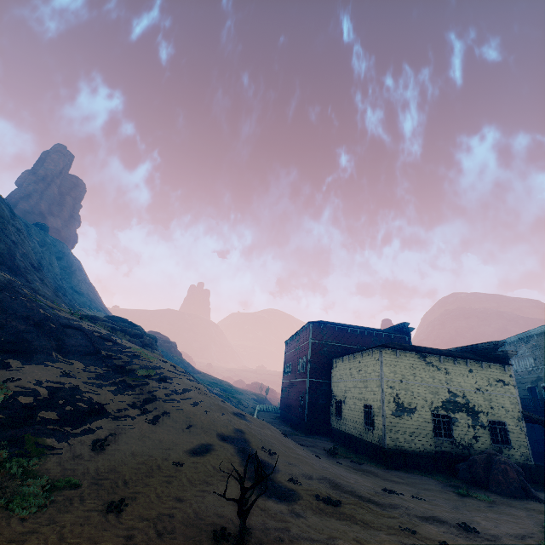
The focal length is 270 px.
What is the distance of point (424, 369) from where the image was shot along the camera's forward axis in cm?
1895

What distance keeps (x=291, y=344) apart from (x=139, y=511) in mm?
34012

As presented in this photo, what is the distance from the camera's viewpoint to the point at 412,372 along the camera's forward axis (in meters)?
18.7

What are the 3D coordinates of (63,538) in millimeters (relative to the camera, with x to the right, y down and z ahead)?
(-4429, 5638, 5773)

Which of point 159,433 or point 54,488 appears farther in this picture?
point 159,433

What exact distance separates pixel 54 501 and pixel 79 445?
11.5 ft

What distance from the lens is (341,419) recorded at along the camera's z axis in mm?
23750

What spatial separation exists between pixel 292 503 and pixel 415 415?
12498 millimetres

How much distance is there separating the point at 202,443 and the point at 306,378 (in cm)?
1866

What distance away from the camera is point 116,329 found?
29.8 meters

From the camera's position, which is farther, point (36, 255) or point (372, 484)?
point (36, 255)

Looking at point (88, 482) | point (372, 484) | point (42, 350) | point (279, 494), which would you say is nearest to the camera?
point (88, 482)

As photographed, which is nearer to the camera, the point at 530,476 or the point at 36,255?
the point at 530,476

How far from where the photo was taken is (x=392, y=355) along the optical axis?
62.4 feet

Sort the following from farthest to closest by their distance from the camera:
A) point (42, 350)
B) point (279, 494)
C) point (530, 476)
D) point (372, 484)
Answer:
point (530, 476) > point (42, 350) > point (372, 484) > point (279, 494)

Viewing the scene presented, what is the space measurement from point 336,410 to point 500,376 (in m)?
12.9

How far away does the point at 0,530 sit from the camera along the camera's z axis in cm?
576

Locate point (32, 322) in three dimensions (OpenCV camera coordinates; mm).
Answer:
(-14432, 2999, 16406)

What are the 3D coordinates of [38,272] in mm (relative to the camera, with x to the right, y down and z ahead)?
(-26753, 49, 31188)

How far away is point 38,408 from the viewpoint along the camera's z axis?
10984 mm

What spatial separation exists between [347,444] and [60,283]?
5295cm

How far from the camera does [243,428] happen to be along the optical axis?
15.1 meters

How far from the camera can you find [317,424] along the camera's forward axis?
27.0 meters
